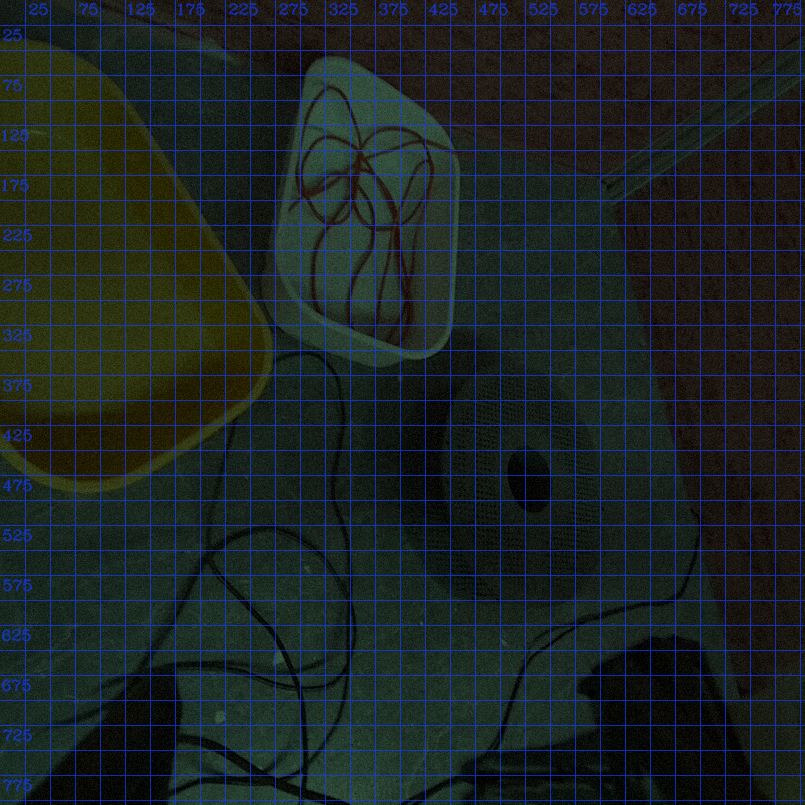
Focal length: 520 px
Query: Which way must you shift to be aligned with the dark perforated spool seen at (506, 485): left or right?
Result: right
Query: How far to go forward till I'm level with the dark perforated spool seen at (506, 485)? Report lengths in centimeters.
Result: 29.9
